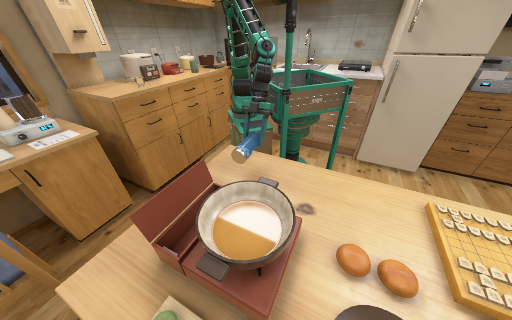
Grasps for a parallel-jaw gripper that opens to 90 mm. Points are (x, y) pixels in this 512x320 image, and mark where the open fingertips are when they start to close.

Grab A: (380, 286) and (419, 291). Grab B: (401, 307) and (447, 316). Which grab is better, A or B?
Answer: A

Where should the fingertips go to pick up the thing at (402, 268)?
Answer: [[378, 283], [420, 291]]

